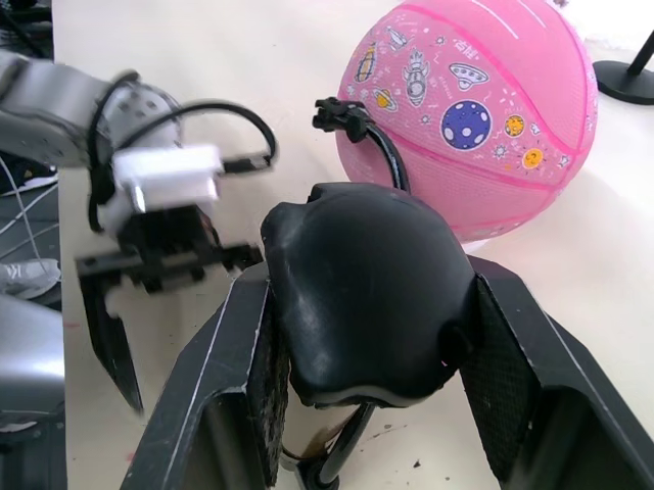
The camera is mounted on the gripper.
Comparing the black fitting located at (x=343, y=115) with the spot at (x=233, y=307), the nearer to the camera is the spot at (x=233, y=307).
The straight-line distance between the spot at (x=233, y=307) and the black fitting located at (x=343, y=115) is 182 millimetres.
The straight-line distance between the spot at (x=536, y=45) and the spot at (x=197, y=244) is 221 millimetres.
